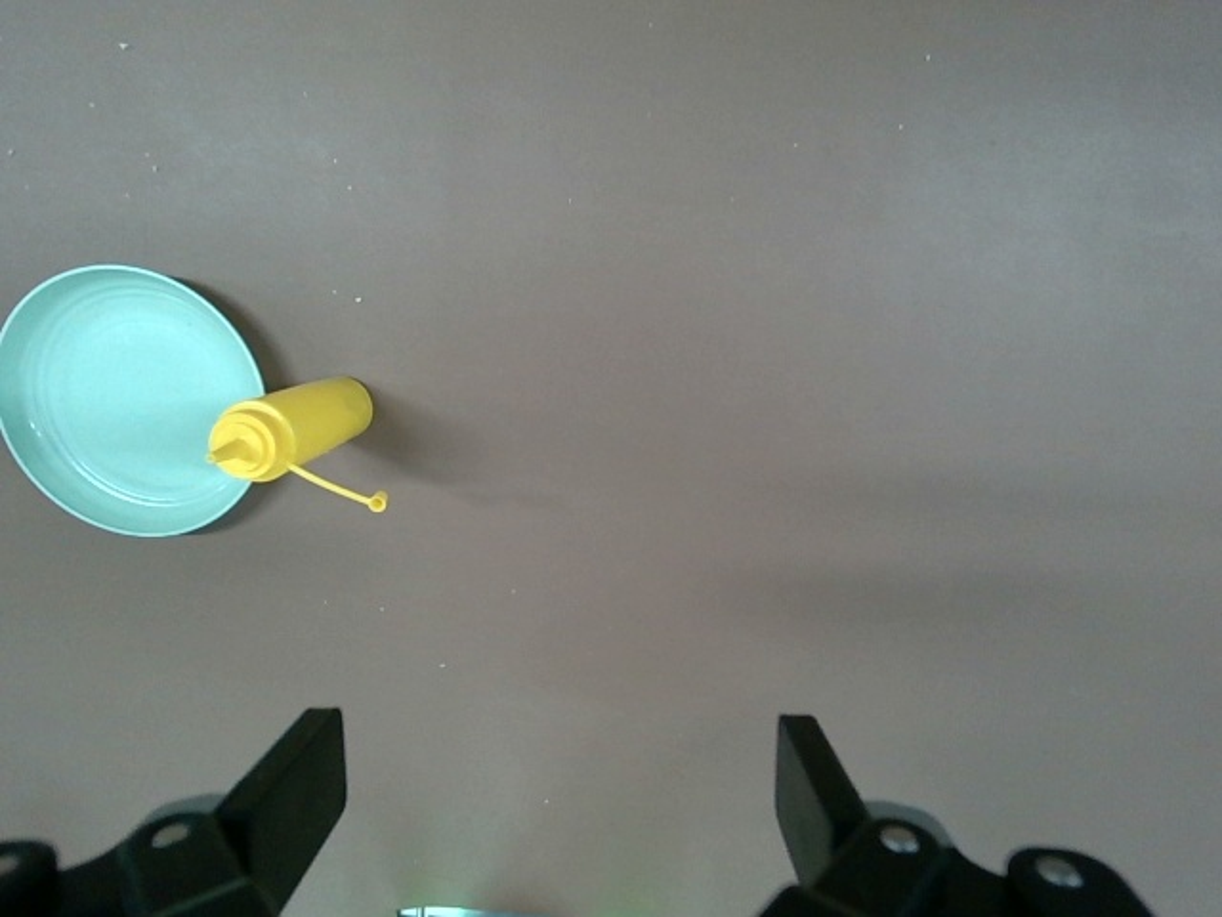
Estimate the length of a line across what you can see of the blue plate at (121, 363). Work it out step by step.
Physical size ≈ 19.7 cm
Edges: (131, 268), (131, 533)
Size in pixels = 533 − 268 = 265 px
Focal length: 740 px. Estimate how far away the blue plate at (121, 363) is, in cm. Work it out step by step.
Depth = focal length × physical size ÷ size in pixels = 740 × 19.7 ÷ 265 = 55.0 cm
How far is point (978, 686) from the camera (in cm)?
59.4
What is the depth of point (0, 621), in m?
0.601
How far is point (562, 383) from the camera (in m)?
0.545
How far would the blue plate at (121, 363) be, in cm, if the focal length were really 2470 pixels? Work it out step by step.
Depth = focal length × physical size ÷ size in pixels = 2470 × 19.7 ÷ 265 = 183.6 cm
